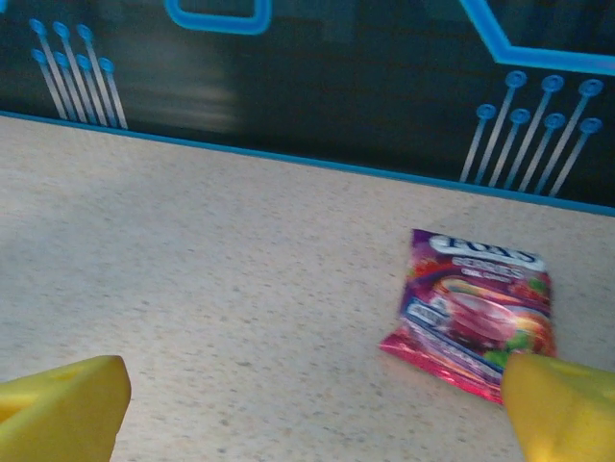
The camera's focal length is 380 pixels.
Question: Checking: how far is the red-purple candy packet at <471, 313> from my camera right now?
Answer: Roughly 28.4 cm.

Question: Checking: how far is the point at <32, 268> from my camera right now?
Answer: Roughly 35.1 cm.

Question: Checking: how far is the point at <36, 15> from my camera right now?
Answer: Roughly 49.9 cm.

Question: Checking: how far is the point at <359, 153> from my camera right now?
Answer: Roughly 51.1 cm.

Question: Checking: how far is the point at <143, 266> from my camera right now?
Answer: Roughly 35.7 cm.

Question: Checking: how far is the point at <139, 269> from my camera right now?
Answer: Roughly 35.3 cm.

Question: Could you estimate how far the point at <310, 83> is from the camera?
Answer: Roughly 46.5 cm.

